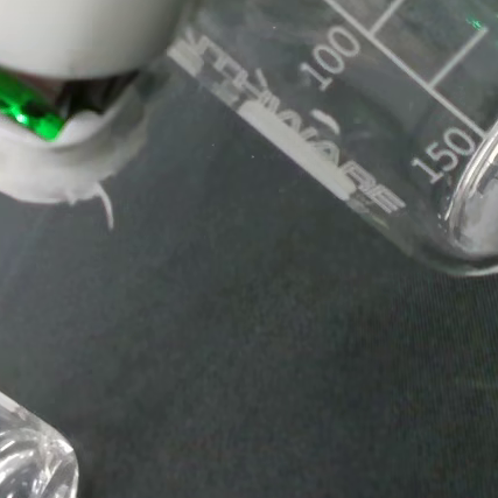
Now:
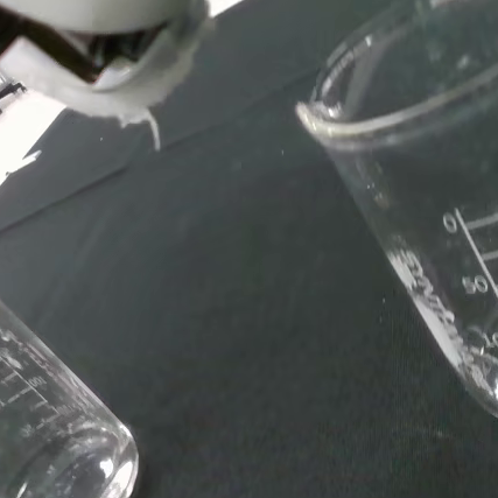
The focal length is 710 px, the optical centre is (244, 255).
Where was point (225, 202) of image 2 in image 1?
[186, 129]
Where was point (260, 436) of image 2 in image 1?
[233, 421]
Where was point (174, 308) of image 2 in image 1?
[128, 266]
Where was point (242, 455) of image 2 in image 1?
[209, 452]
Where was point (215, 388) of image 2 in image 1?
[175, 361]
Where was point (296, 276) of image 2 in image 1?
[272, 196]
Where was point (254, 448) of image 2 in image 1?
[226, 440]
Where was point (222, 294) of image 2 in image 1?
[183, 237]
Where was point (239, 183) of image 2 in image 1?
[201, 105]
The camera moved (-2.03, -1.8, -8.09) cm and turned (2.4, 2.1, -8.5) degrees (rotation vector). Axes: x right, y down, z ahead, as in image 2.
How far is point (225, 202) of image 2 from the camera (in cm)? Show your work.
Match in image 1: (186, 129)
Lens distortion: small
Without the rotation = (186, 129) rotated by (-2.4, -2.1, 8.5) degrees = (177, 150)
Disparity in y = 150 − 202 = -52 px
Pixels from centre = 150 − 255 = -105 px
Depth = (focal length × move down − pixels from centre × move ahead) ÷ disparity = (710 × (-1.8) − (-105) × (-8.09)) ÷ (-52) = (-1278 − 849.45) ÷ (-52) = -2127.45 ÷ (-52) = 40.9 cm
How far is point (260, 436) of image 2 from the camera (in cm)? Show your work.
Match in image 1: (233, 421)
Lens distortion: small
Without the rotation = (233, 421) rotated by (-2.4, -2.1, 8.5) degrees = (180, 447)
Disparity in x = 180 − 260 = -80 px
Pixels from centre = 180 − 244 = -64 px
Depth = (focal length × move right − pixels from centre × move ahead) ÷ disparity = (710 × (-2.03) − (-64) × (-8.09)) ÷ (-80) = (-1441.3 − 517.76) ÷ (-80) = -1959.06 ÷ (-80) = 24.5 cm
